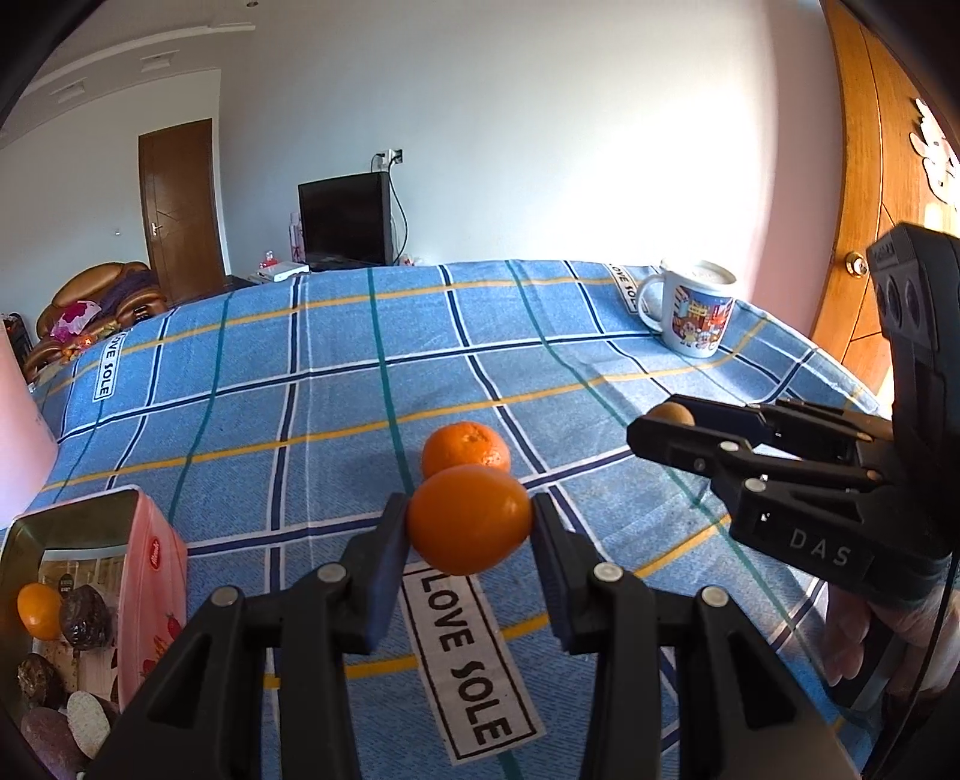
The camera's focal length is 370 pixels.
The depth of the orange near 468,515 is 3.9 in.
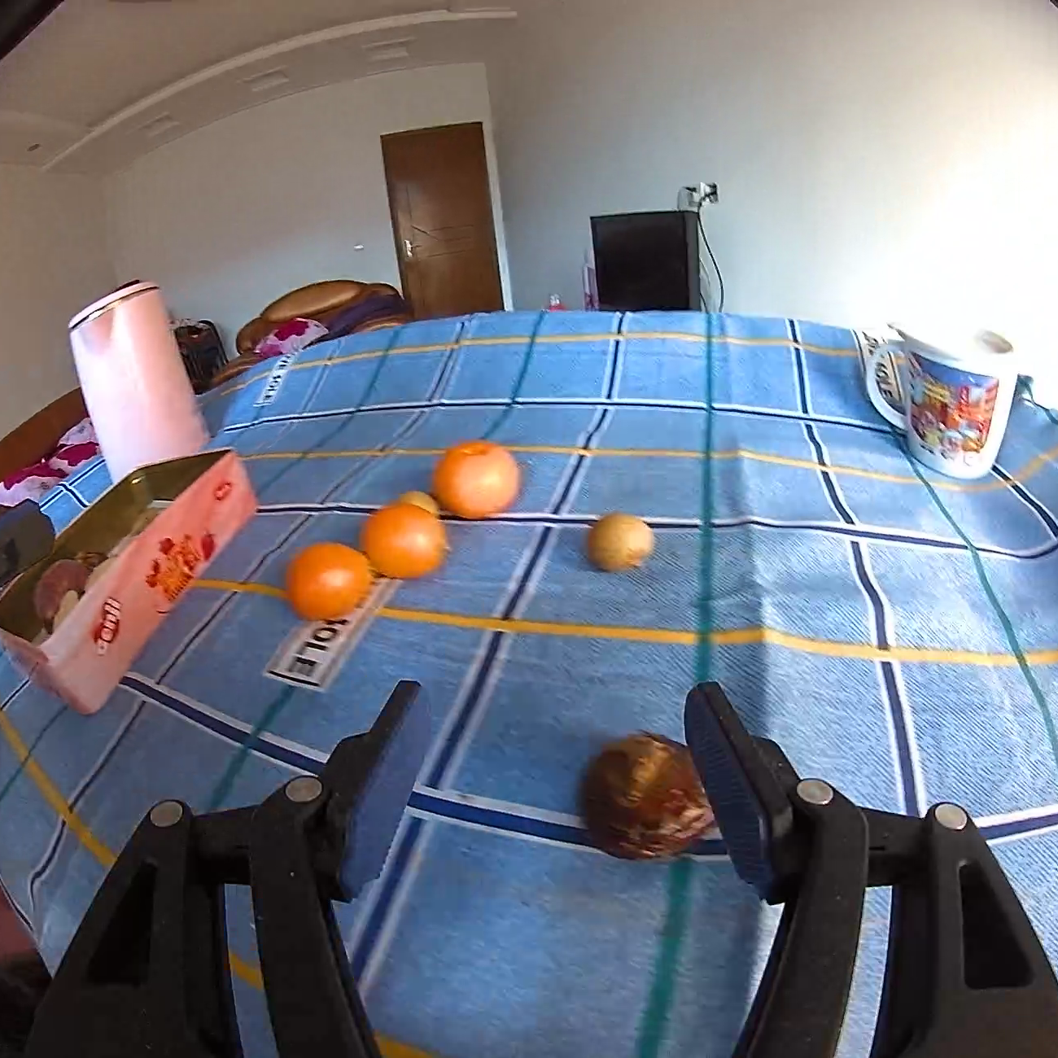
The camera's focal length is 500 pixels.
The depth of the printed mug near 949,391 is 9.2 in.
